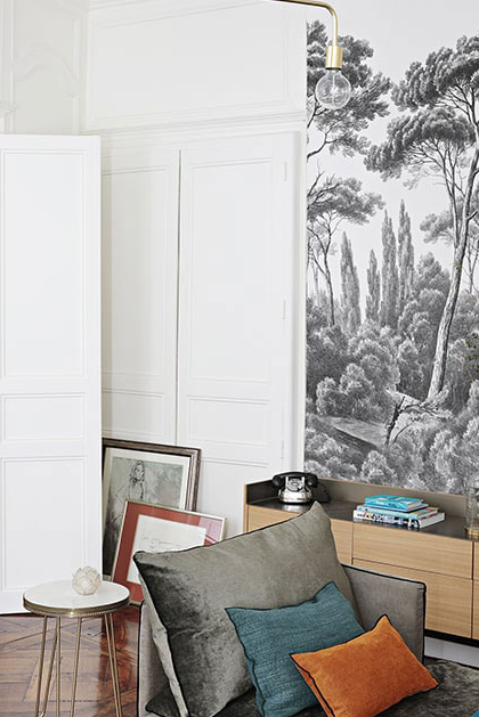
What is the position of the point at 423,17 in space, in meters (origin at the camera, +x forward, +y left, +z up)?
(4.40, -0.86, 1.59)

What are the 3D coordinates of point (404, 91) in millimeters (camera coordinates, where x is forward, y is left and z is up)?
(4467, -777, 1259)

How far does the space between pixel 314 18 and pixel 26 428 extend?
251cm

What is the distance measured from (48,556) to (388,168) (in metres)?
2.59

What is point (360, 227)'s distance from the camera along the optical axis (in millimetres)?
4602

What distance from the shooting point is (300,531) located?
317 cm

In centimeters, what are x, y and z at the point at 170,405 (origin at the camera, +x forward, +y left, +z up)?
(529, 38, -25)

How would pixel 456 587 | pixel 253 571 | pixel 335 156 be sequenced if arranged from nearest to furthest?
pixel 253 571
pixel 456 587
pixel 335 156

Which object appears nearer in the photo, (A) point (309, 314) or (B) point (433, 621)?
(B) point (433, 621)

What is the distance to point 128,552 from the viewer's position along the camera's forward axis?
5.28 meters

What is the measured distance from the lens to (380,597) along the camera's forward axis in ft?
10.3

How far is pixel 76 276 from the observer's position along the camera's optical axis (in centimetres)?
497

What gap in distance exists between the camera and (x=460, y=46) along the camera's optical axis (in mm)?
4306

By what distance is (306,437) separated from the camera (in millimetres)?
4802

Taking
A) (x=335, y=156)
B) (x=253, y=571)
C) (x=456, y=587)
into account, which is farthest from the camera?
(x=335, y=156)

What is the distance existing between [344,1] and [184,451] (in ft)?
8.06

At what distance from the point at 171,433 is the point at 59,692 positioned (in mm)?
1926

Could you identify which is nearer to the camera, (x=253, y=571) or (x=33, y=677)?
(x=253, y=571)

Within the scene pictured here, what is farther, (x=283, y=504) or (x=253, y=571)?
(x=283, y=504)

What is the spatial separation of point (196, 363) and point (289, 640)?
259 cm

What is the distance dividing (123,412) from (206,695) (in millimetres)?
2912

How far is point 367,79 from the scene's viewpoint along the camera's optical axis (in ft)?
15.0

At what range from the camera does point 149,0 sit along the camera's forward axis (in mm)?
5264
